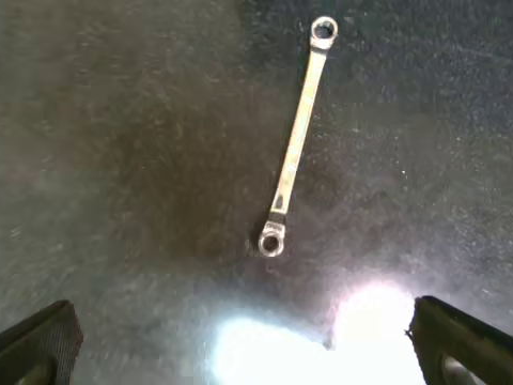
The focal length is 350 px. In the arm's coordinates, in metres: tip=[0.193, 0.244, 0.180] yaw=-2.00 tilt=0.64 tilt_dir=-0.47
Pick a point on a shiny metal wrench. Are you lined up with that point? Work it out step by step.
Shiny metal wrench: pixel (324, 26)
Where the gripper would land, going straight down: (244, 278)
Gap right in the image ≈ 0.063 m
Gap up in the image ≈ 0.213 m
Image right, in the arm's axes = (cos(yaw), sin(yaw)) = (cos(-2.00), sin(-2.00)) = (-0.416, -0.909)
Image up, in the arm's axes = (-sin(yaw), cos(yaw)) = (0.909, -0.416)
Move = gap right × image right + gap up × image up = 0.063 × (-0.416, -0.909) + 0.213 × (0.909, -0.416) = (0.167, -0.146) m
Goal = tip + move = (0.193, 0.244) + (0.167, -0.146) = (0.360, 0.098) m
Length of the move = √(0.167² + (-0.146)²) = 0.222 m
Lined up (within 0.02 m)? 0.222 ≥ 0.02, so no
